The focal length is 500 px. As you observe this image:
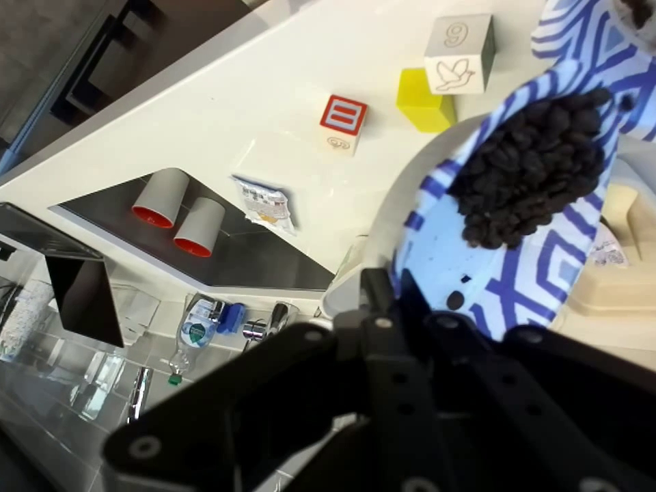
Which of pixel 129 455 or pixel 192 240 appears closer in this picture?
pixel 129 455

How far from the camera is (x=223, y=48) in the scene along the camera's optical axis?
1.263ft

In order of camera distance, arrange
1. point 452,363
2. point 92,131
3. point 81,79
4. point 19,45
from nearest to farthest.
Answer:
point 452,363, point 92,131, point 81,79, point 19,45

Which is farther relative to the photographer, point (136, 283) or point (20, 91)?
point (20, 91)

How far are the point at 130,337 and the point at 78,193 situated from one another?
742 millimetres

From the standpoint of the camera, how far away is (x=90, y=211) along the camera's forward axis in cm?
103.4

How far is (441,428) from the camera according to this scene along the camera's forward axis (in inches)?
3.62

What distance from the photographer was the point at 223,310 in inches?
45.27

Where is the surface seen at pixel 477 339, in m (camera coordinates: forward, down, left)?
(0.123, 0.022, -0.036)

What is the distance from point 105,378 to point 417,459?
5.916ft

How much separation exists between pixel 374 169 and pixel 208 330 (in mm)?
797

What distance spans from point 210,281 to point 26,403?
137.9 centimetres

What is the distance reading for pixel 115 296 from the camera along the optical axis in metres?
1.414

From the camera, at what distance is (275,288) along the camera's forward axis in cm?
105.1

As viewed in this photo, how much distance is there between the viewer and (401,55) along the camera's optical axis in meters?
0.322

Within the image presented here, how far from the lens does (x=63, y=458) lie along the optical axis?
160.6cm

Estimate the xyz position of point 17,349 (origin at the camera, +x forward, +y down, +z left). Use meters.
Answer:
(2.115, 0.455, 1.363)

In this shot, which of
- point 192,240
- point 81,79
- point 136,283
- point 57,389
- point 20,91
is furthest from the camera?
point 20,91

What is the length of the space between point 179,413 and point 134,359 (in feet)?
4.953

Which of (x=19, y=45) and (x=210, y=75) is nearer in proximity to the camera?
(x=210, y=75)

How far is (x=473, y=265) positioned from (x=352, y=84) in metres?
0.199

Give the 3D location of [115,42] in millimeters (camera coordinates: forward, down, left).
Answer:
(853, -356, 370)

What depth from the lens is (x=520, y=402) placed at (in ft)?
0.305
